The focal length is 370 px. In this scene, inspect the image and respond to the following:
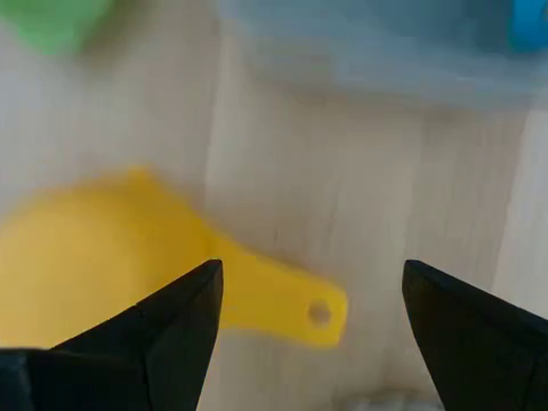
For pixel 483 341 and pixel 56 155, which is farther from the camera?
pixel 56 155

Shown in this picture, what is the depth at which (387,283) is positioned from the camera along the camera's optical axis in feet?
0.576

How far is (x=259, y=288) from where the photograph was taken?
0.167 m

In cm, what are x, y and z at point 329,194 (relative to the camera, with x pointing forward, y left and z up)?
(17.0, -2.5, 0.5)

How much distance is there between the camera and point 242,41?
0.162 metres

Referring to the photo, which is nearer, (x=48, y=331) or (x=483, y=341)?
(x=483, y=341)

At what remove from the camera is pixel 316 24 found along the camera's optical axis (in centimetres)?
16.1

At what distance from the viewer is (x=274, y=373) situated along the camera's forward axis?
0.178m

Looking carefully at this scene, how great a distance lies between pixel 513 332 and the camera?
63 millimetres

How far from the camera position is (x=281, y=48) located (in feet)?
0.529

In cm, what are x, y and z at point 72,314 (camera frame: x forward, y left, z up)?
(12.1, 6.6, -3.6)

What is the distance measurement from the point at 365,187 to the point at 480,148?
0.187 ft

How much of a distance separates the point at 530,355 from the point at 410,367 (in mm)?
137

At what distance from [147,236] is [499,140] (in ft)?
0.528

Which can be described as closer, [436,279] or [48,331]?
[436,279]

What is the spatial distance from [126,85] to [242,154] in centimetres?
5.9

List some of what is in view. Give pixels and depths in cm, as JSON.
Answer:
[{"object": "yellow measuring cup", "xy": [81, 274], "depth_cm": 12.0}]

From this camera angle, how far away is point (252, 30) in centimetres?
16.1
